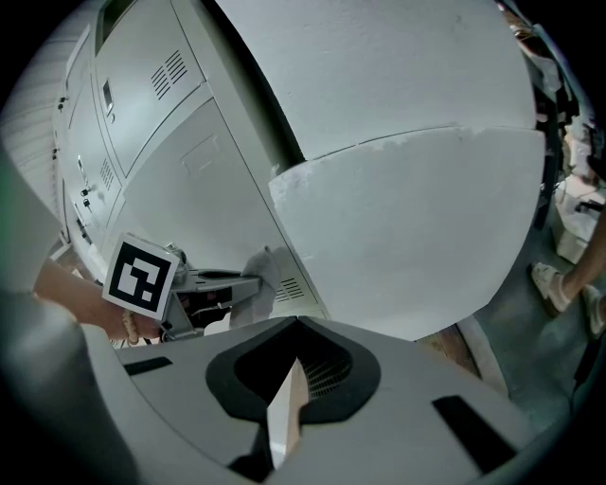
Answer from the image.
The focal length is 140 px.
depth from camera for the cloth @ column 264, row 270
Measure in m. 0.215
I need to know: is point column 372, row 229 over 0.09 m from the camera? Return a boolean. True
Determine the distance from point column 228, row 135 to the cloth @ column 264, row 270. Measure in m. 0.196
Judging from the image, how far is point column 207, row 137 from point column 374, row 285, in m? 0.293
